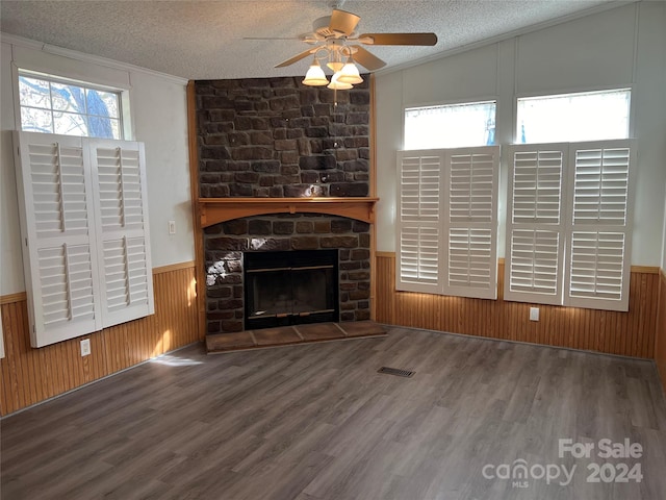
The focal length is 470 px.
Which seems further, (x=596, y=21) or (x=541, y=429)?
(x=596, y=21)

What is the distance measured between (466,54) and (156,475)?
458 cm

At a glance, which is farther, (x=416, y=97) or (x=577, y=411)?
(x=416, y=97)

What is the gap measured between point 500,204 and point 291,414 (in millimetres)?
2909

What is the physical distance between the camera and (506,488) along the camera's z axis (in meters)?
2.49

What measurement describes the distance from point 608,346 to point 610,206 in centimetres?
131

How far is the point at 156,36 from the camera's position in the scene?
352 centimetres

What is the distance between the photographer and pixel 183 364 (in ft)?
14.4

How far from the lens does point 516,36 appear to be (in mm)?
4527

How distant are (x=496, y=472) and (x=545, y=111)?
3362 millimetres

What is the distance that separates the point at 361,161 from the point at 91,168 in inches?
108

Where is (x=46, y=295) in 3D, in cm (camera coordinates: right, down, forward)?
(-213, 34, 348)

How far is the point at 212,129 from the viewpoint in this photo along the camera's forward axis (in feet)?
16.1

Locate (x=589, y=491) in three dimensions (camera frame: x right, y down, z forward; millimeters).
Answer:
(1350, 1268, 2461)

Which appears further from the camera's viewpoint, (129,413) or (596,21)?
(596,21)

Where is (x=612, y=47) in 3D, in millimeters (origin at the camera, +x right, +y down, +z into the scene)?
(2480, -1796, 4148)

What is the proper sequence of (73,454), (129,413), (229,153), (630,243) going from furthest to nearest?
(229,153), (630,243), (129,413), (73,454)

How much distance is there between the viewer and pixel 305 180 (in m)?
5.13

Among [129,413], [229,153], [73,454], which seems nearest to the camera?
[73,454]

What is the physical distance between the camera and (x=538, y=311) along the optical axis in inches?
183

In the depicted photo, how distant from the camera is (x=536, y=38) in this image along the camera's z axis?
4.45 metres

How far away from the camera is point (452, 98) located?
4.89 meters

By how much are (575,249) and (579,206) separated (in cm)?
39
